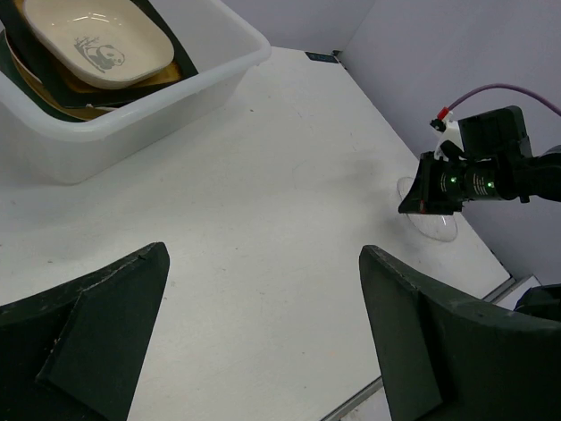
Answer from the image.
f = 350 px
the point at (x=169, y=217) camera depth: 44.2 centimetres
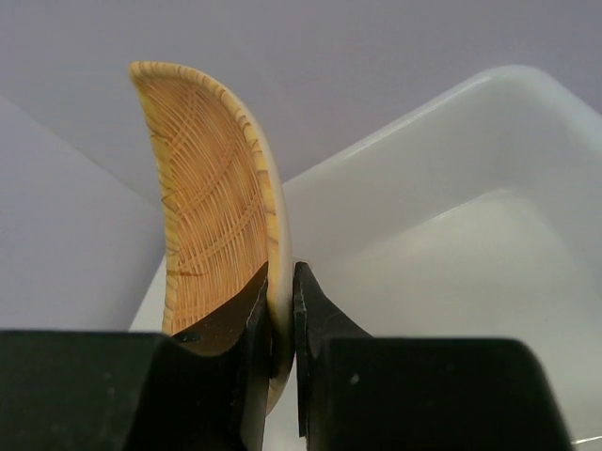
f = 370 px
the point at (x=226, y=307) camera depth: 9.6 centimetres
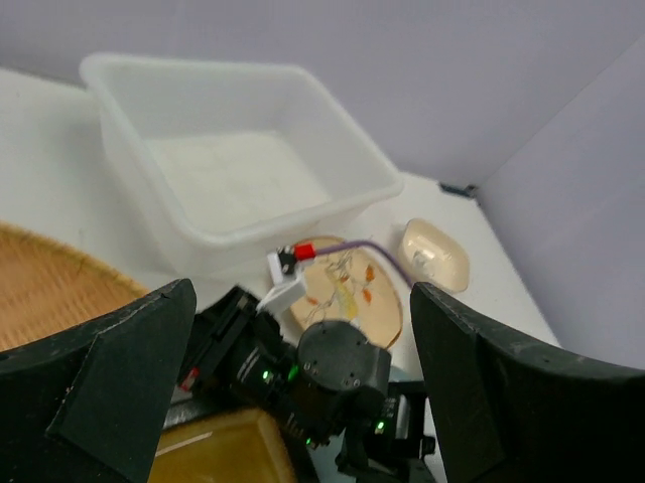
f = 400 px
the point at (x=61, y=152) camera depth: 51.9 centimetres
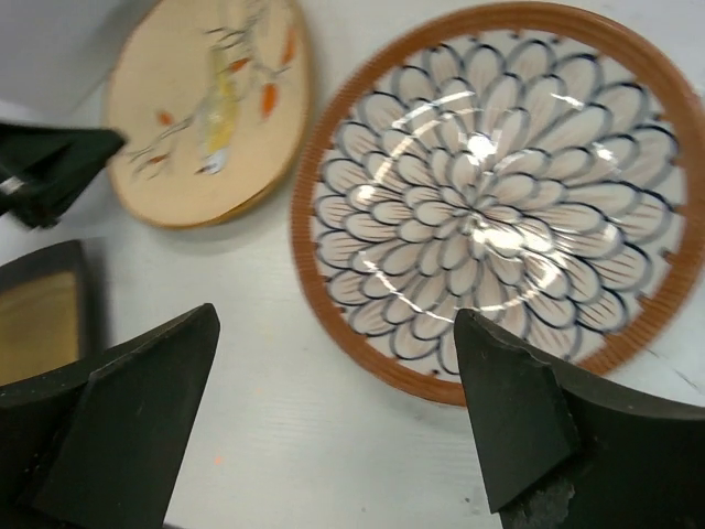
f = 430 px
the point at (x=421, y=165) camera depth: 26.0 centimetres
